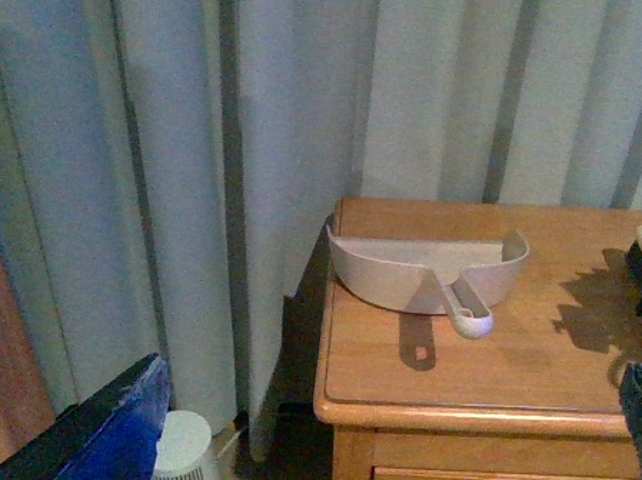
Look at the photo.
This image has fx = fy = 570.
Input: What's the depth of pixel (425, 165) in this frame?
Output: About 78.8 centimetres.
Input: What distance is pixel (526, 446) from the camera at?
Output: About 50.0 centimetres.
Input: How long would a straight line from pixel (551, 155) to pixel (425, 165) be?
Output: About 16.9 centimetres.
